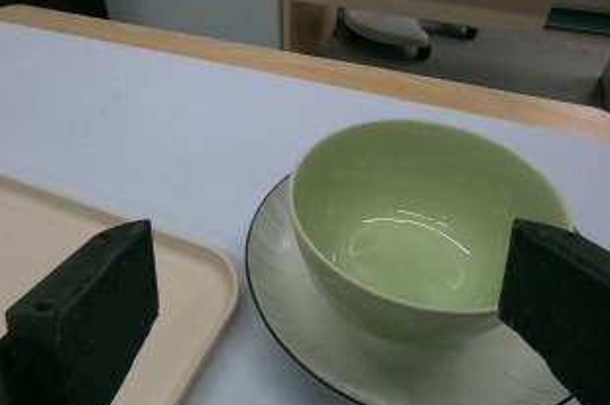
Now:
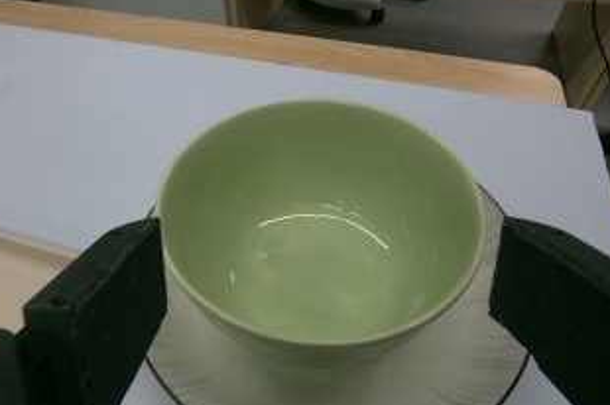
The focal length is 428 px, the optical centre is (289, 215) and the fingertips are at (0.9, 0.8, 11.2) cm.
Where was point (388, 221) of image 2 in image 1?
[471, 231]
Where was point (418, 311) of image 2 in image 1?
[482, 303]
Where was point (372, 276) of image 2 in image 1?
[455, 276]
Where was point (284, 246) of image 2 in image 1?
[374, 245]
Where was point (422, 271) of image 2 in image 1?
[496, 275]
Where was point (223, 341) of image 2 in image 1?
[324, 315]
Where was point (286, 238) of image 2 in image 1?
[376, 238]
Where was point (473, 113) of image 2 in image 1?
[539, 145]
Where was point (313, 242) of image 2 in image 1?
[401, 244]
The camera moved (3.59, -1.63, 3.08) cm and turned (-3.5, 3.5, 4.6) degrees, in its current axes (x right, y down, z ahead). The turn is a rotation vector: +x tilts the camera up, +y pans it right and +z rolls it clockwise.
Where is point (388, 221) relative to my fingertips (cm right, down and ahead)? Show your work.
Same point in image 1: (471, 231)
Lens distortion: small
Corrected for the turn = (471, 231) rotated by (3.5, -3.5, -4.6) degrees = (441, 192)
Parallax in x = 441 - 388 = 53 px
Pixels from centre = 441 - 289 = 152 px
Depth = (focal length × move right - pixels from centre × move ahead) / parallax = (428 × 3.59 - 152 × 3.08) / 53 = (1536.52 - 468.16) / 53 = 1068.36 / 53 = 20.2 cm
Right of the camera = (x - centre x) × depth / focal length = (388 - 289) × 20.2 / 428 = 4.7 cm
Down from the camera = (y - centre y) × depth / focal length = (221 - 215) × 20.2 / 428 = 0.3 cm
From the fingertips = (right, down, depth) - fingertips = (4.7, 0.3, 20.2) - (0.9, 0.8, 11.2) = (3.8, -0.5, 9.0) cm
Between the fingers? no
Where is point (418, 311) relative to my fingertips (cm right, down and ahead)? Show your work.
Same point in image 1: (482, 303)
Lens distortion: small
Corrected for the turn = (482, 303) rotated by (3.5, -3.5, -4.6) degrees = (455, 260)
Parallax in y = 260 - 311 = -51 px
Pixels from centre = 260 - 215 = 45 px
Depth = (focal length × move down - pixels from centre × move ahead) / parallax = (428 × (-1.63) - 45 × 3.08) / (-51) = (-697.64 - 138.6) / (-51) = -836.24 / (-51) = 16.4 cm
Right of the camera = (x - centre x) × depth / focal length = (418 - 289) × 16.4 / 428 = 4.9 cm
Down from the camera = (y - centre y) × depth / focal length = (311 - 215) × 16.4 / 428 = 3.7 cm
From the fingertips = (right, down, depth) - fingertips = (4.9, 3.7, 16.4) - (0.9, 0.8, 11.2) = (4.0, 2.9, 5.2) cm
Between the fingers? no
